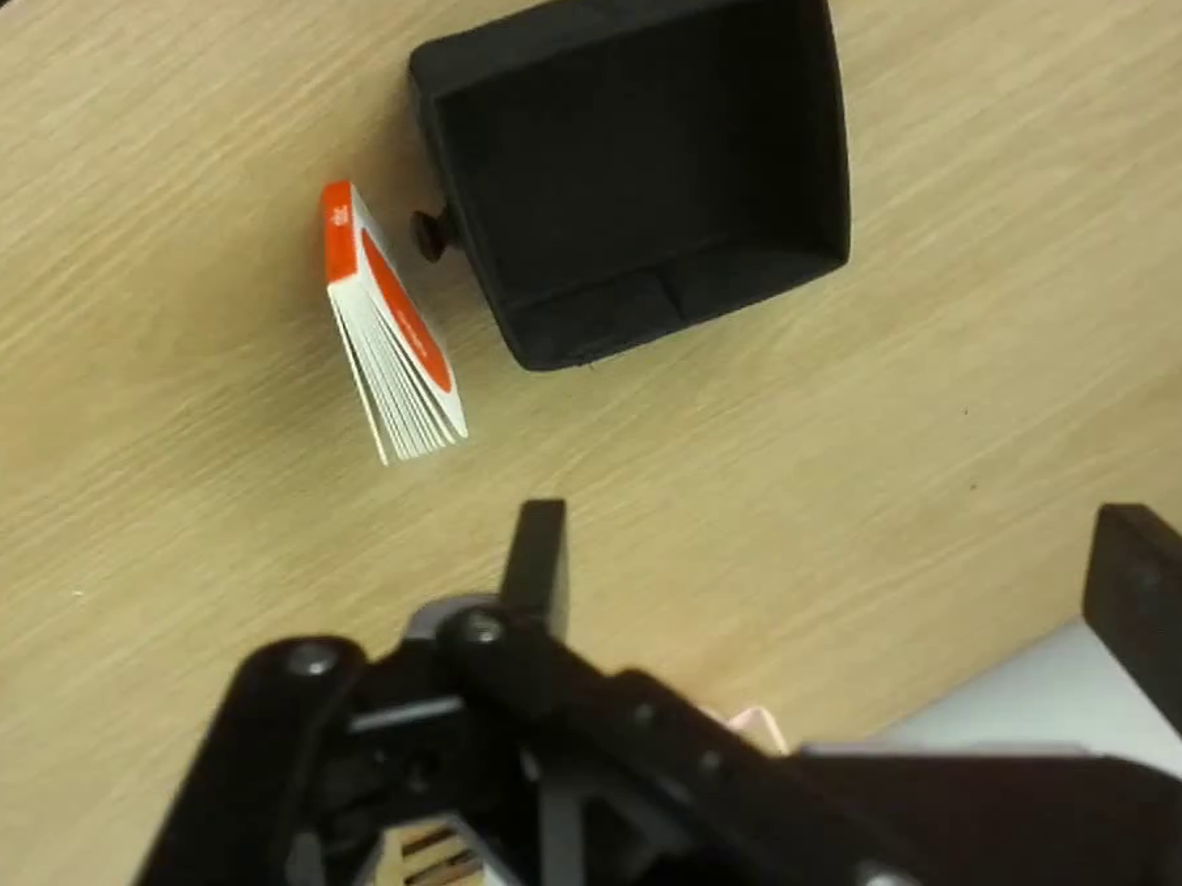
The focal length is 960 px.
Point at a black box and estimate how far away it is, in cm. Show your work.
Location: (630, 111)
Edges: (445, 221), (839, 94)
Size in pixels = sqrt((839 - 445)^2 + (221 - 94)^2) = 414 px
Actual size ≈ 17.4 cm
Depth = focal length * actual size / size in pixels = 960 * 17.4 / 414 = 40.3 cm
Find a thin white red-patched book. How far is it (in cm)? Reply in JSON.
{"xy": [397, 357], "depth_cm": 37.5}
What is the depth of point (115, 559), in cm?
50.0
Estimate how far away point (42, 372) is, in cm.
43.6
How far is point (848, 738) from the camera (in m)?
0.778
